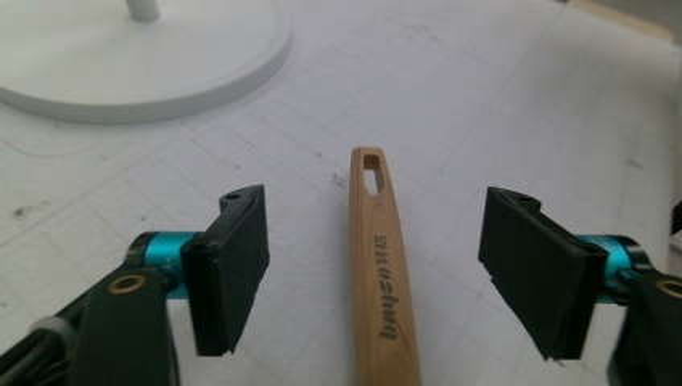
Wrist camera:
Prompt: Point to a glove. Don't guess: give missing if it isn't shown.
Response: missing

Prompt: What depth would a depth sensor at the camera report for the handle? (in millimetres) No need to be exact. Just the number. Don't guess: give missing if it isn't shown.
Response: 128

Prompt: What's the distance between the spot at pixel (430,317) and the spot at pixel (291,143)? (in millimetres) No need to be exact. Just the number.
Response: 117

Prompt: distance between the spot at pixel (357,330) and the spot at pixel (42,182)? (in millimetres) No need to be exact. Just the number.
Response: 164

